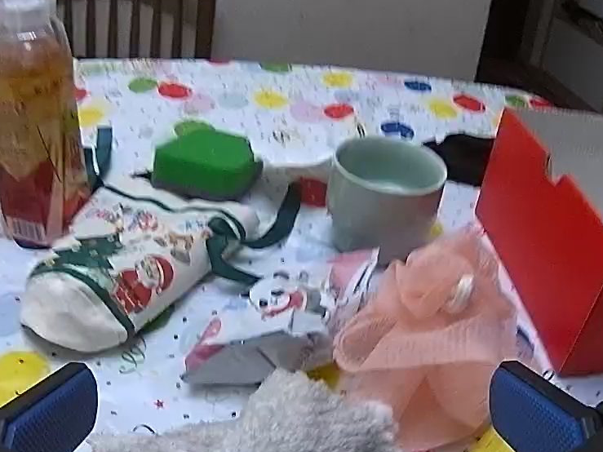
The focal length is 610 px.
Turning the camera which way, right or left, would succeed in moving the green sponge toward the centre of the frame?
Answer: left
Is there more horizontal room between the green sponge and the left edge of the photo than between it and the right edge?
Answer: no
